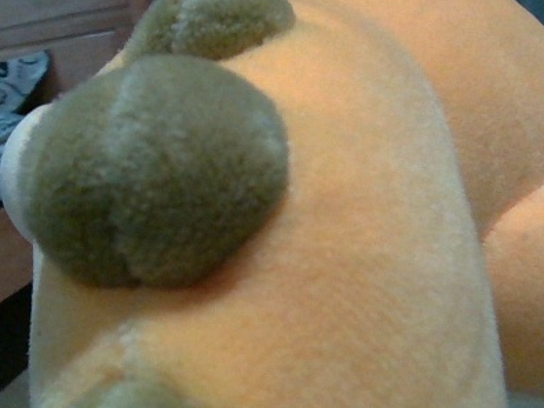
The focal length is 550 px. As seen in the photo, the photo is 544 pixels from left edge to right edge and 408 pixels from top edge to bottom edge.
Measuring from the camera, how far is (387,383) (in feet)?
0.234

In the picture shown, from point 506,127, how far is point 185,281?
0.269 feet

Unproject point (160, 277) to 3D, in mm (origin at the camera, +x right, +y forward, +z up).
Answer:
(-14, 68, -9)

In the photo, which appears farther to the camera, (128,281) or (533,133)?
(533,133)

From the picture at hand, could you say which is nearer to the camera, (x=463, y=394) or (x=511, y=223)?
(x=463, y=394)

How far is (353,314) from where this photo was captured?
7.2cm

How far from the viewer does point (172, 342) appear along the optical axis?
67mm

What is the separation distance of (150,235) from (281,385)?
24 millimetres

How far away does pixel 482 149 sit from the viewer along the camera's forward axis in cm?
11.6

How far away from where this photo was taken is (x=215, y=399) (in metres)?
0.064

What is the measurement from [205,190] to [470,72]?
77mm

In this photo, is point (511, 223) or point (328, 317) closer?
point (328, 317)

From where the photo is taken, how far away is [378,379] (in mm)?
71

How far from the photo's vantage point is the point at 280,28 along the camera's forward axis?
3.26 inches

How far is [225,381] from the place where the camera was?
0.213ft

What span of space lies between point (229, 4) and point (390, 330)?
5.0 cm

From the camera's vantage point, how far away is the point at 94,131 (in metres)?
0.065

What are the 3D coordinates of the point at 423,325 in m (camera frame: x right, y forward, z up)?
(0.020, 0.076, -0.017)

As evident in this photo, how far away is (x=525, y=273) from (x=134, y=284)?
8.2 cm

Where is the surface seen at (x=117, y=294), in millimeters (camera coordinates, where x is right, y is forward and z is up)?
(-21, 71, -12)
